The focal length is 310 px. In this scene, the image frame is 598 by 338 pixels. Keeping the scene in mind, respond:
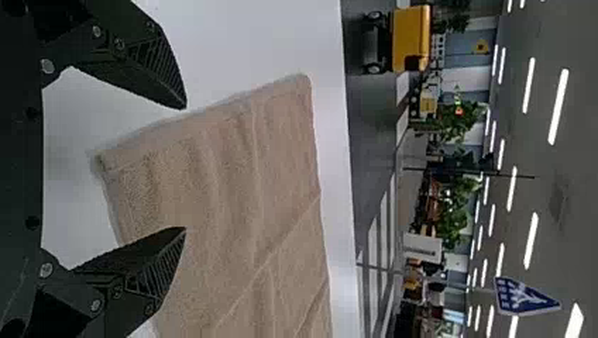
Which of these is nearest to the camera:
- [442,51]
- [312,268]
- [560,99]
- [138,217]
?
[138,217]

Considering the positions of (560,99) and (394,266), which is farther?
(394,266)

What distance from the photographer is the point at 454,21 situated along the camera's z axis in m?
12.784

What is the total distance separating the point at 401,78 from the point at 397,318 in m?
6.747

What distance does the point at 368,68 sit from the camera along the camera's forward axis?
3.851 metres

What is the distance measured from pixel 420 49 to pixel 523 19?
6857mm

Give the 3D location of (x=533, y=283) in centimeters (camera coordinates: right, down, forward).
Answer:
(447.5, 221.9, 576.3)

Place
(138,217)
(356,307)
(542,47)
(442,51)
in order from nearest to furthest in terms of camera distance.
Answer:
(138,217)
(356,307)
(542,47)
(442,51)

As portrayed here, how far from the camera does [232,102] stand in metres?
0.320

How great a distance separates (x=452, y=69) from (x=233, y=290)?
1565.9 centimetres

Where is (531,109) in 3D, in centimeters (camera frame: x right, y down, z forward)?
(524.6, -132.8, 684.0)

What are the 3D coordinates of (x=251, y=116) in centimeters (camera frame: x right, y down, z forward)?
(-5.2, -5.6, 33.4)

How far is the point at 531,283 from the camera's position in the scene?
5950 millimetres

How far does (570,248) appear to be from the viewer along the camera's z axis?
4.315m

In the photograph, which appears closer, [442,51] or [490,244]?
[490,244]

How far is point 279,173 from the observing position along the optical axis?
1.326 feet

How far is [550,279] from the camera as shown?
4944 millimetres

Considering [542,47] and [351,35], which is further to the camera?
[542,47]

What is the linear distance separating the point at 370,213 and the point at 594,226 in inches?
107.67

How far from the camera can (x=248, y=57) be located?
0.350m

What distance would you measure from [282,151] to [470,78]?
15619 millimetres

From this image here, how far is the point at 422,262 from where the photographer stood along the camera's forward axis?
350.85 inches

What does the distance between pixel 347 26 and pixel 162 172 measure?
341.8 cm
